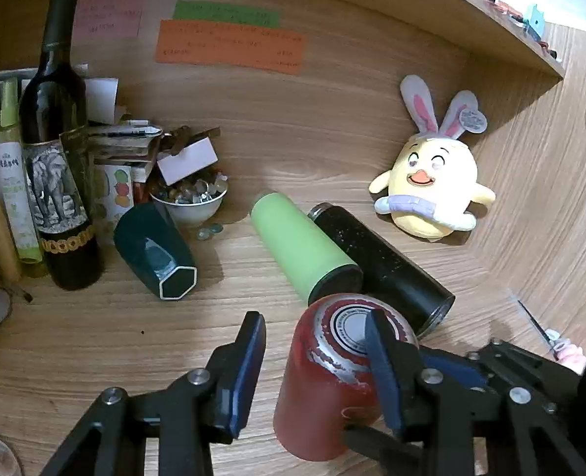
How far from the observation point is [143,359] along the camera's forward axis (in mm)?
226

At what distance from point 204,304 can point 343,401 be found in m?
0.216

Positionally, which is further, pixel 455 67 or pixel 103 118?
pixel 455 67

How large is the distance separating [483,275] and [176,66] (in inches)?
22.80

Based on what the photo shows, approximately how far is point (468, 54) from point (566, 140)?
0.869 ft

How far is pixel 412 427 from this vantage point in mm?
60

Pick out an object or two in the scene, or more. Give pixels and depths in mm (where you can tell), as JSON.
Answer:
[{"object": "plush chick", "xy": [435, 191], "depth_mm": 428}, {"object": "wine bottle", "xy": [56, 141]}, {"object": "dark teal cup", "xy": [154, 251], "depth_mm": 266}]

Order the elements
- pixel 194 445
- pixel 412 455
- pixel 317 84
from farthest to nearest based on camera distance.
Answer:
pixel 317 84
pixel 412 455
pixel 194 445

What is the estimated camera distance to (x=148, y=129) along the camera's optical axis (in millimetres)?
296

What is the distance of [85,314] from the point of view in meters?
0.246

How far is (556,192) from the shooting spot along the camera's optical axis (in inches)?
12.55

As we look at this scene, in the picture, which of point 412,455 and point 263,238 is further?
point 263,238

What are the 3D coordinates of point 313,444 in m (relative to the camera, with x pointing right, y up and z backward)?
(0.010, -0.118, -0.143)

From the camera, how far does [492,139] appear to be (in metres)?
0.426

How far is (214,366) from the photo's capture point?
8.5 cm

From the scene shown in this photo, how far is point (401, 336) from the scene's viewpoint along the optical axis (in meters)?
0.126

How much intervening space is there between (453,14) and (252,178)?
1.263 ft

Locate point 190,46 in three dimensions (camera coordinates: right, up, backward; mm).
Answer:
(-146, 261, -336)
